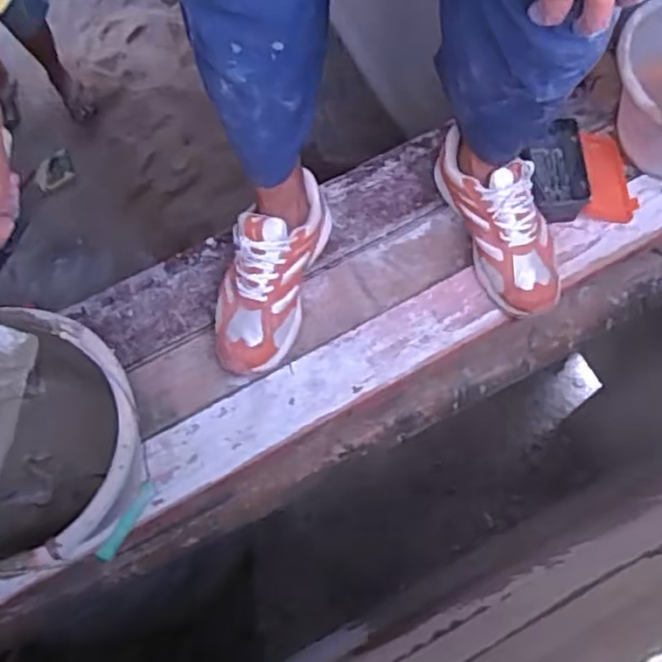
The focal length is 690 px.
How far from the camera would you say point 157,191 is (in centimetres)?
232.2

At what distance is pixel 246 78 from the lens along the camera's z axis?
66.1cm

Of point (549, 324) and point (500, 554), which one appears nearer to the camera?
point (549, 324)

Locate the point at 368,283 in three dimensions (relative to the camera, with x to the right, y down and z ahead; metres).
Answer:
(0.055, -0.064, 0.955)

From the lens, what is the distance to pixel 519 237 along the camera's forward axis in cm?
88.2

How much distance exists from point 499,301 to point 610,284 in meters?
0.252

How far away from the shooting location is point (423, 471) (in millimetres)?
2104

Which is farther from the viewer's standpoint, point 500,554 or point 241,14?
point 500,554

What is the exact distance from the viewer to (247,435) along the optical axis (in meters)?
0.888

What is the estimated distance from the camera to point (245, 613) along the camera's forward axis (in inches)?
68.30

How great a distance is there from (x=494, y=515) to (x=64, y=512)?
1.377 m

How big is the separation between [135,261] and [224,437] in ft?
4.996

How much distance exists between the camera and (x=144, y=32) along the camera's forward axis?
8.109 ft

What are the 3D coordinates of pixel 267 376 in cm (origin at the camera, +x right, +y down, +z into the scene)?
(-8.1, 6.1, 91.7)

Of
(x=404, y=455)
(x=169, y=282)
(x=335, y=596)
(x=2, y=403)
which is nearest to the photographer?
(x=2, y=403)

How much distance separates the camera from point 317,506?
2.004 m

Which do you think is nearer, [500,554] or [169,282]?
[169,282]

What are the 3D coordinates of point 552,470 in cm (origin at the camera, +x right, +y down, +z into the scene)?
(62.7, 39.3, 190.5)

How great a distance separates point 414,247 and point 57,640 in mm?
1430

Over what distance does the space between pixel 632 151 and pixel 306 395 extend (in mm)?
592

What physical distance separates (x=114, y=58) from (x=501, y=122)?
2046mm

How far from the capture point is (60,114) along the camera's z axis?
233.6cm

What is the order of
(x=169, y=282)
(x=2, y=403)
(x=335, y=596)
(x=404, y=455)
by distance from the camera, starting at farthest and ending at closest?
(x=404, y=455), (x=335, y=596), (x=169, y=282), (x=2, y=403)
